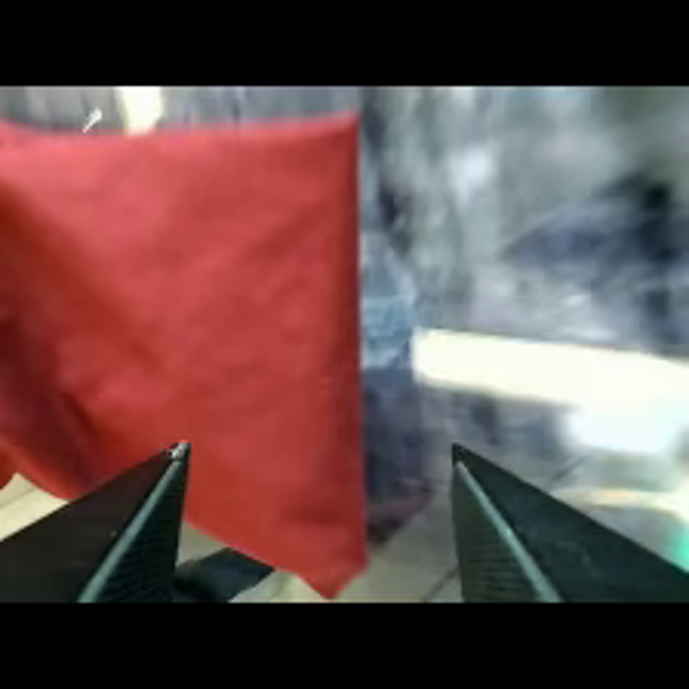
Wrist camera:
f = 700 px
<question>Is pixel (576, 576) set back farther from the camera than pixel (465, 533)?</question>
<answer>no</answer>
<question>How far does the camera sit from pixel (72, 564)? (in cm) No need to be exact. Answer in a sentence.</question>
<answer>Pixel (72, 564) sits about 11 cm away.</answer>
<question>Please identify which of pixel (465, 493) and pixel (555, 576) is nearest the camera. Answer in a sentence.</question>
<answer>I'd say pixel (555, 576).</answer>
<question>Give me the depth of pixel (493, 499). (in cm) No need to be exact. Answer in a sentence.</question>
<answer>It's about 14 cm away.</answer>
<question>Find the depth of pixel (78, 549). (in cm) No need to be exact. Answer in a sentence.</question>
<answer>Its depth is about 11 cm.</answer>
